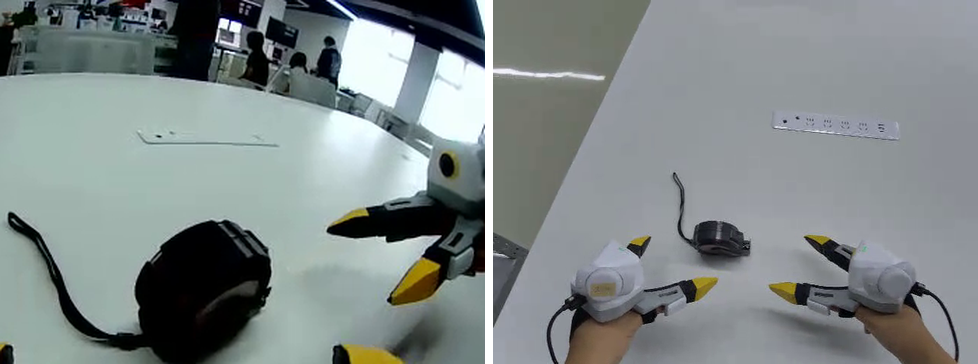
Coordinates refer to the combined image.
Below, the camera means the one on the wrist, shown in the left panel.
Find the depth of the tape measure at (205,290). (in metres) 0.143 metres
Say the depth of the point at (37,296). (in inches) 6.5 inches
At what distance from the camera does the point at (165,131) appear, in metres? 0.524 metres
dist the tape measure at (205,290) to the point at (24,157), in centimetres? 33.2 centimetres
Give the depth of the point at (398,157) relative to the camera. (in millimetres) 1153 millimetres
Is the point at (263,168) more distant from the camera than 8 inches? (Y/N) Y
